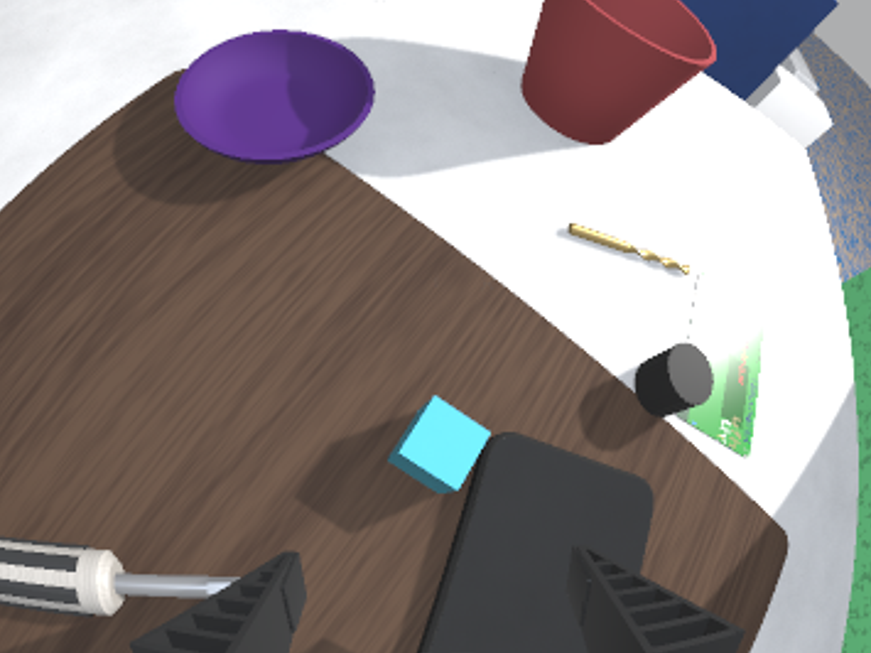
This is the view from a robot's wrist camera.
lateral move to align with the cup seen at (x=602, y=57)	right: 7.4 cm
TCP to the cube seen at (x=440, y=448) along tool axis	2.8 cm
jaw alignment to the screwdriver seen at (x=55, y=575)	left: 10.9 cm / down: 0.0 cm
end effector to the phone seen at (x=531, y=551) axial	2.9 cm
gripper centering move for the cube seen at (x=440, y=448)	right: 0.1 cm / up: 2.6 cm
